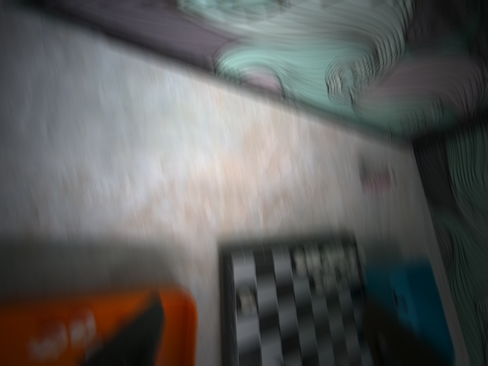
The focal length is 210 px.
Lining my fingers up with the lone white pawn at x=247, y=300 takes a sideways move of 0.7 inches left.
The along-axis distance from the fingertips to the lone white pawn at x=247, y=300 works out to 4.4 inches.
